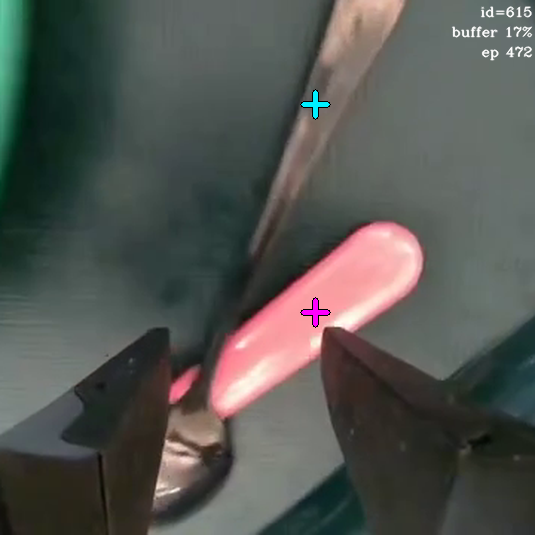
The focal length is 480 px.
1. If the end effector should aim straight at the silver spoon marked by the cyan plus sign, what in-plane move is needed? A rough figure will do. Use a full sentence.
For a straight-on approach to the silver spoon marked by the cyan plus sign, shift the end effector 16mm right and 54mm up.
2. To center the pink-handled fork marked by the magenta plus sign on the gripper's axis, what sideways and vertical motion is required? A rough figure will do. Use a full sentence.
To face the pink-handled fork marked by the magenta plus sign head-on, the hand should translate 17mm right and 4mm up.
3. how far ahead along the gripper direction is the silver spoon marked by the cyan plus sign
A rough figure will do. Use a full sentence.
Along where the gripper points, the separation between its tips and the silver spoon marked by the cyan plus sign is 28mm.
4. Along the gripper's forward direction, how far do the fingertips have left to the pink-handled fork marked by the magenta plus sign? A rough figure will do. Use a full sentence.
Only counting the approach direction, the pink-handled fork marked by the magenta plus sign is forward of the fingertip plane by 15mm.
